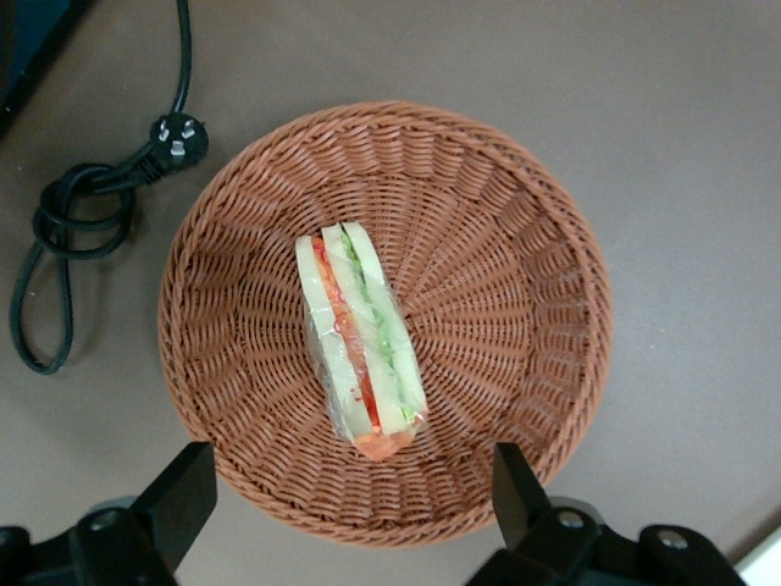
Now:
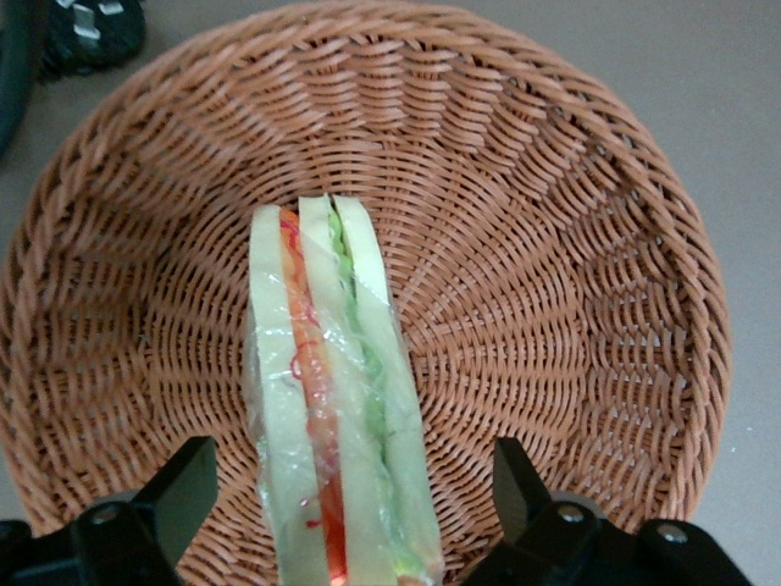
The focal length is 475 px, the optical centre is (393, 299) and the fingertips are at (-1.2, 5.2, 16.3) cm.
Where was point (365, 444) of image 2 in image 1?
[379, 358]
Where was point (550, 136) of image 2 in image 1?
[471, 162]
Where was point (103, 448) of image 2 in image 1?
[228, 405]
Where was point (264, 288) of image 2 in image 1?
[310, 287]
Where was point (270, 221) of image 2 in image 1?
[306, 246]
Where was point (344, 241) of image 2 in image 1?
[353, 250]
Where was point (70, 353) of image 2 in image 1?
[200, 347]
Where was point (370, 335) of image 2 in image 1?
[376, 302]
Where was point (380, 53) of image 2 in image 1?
[354, 134]
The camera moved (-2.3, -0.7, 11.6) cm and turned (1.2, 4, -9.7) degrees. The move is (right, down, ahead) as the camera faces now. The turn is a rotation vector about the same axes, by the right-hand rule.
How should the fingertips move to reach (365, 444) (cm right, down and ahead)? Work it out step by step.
Same point in image 1: (379, 358)
Lens distortion: small
Without the rotation = (379, 358) rotated by (-1.2, -4, 9.7) degrees = (335, 362)
Disparity in y = 362 − 444 = -82 px
Pixels from centre = 362 − 299 = 63 px
Depth = (focal length × move down − pixels from centre × move ahead) ÷ disparity = (475 × (-0.7) − 63 × 11.6) ÷ (-82) = (-332.5 − 730.8) ÷ (-82) = -1063.3 ÷ (-82) = 13.0 cm
Right of the camera = (x − centre x) × depth ÷ focal length = (365 − 393) × 13.0 ÷ 475 = -0.8 cm
Down from the camera = (y − centre y) × depth ÷ focal length = (444 − 299) × 13.0 ÷ 475 = 4.0 cm
From the fingertips = (right, down, depth) − fingertips = (-0.8, 4.0, 13.0) − (-1.2, 5.2, 16.3) = (0.4, -1.2, -3.3) cm
Would the fingertips close on that exact spot? no
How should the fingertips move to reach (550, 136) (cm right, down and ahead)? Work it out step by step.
Same point in image 1: (471, 162)
Lens distortion: small
Without the rotation = (471, 162) rotated by (-1.2, -4, 9.7) degrees = (458, 186)
Disparity in x = 458 − 550 = -92 px
Pixels from centre = 458 − 393 = 65 px
Depth = (focal length × move right − pixels from centre × move ahead) ÷ disparity = (475 × (-2.3) − 65 × 11.6) ÷ (-92) = (-1092.5 − 754) ÷ (-92) = -1846.5 ÷ (-92) = 20.1 cm
Right of the camera = (x − centre x) × depth ÷ focal length = (550 − 393) × 20.1 ÷ 475 = 6.6 cm
Down from the camera = (y − centre y) × depth ÷ focal length = (136 − 299) × 20.1 ÷ 475 = -6.9 cm
From the fingertips = (right, down, depth) − fingertips = (6.6, -6.9, 20.1) − (-1.2, 5.2, 16.3) = (7.8, -12.1, 3.8) cm
Would the fingertips close on that exact spot? no
